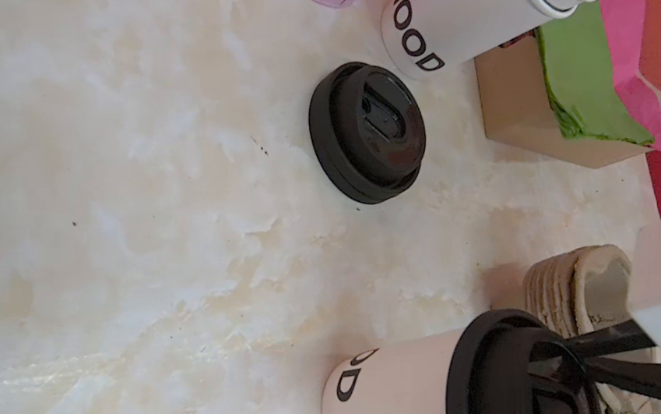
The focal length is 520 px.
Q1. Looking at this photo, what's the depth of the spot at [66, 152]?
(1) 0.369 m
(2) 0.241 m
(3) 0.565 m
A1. (2) 0.241 m

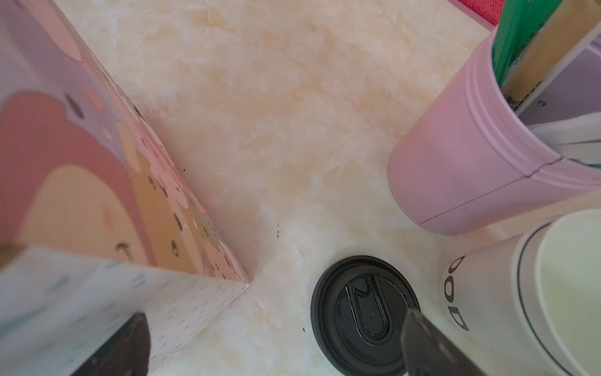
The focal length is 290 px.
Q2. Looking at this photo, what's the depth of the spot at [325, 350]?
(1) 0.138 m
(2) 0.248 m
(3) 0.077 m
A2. (2) 0.248 m

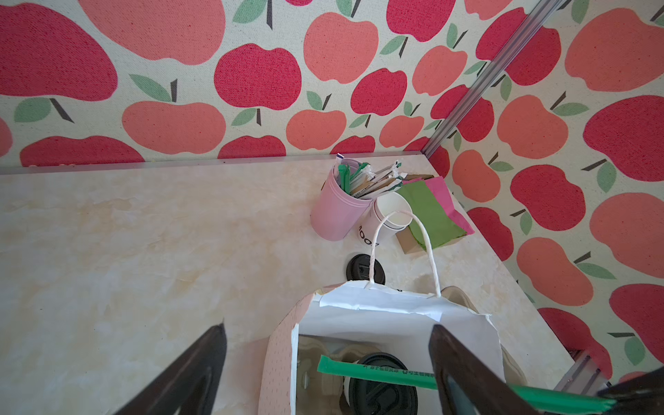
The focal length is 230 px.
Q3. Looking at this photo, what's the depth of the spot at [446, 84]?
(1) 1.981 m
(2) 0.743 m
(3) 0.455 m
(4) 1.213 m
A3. (2) 0.743 m

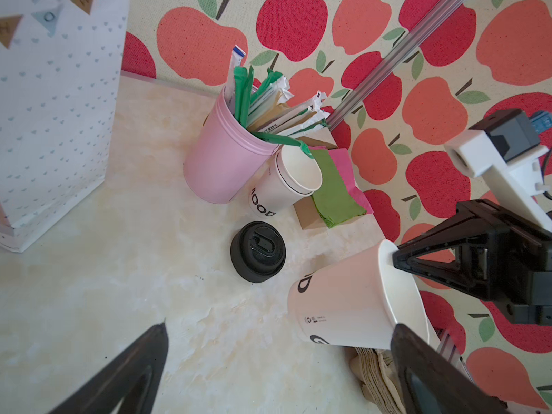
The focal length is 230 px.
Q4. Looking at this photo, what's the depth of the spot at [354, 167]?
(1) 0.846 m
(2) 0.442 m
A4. (1) 0.846 m

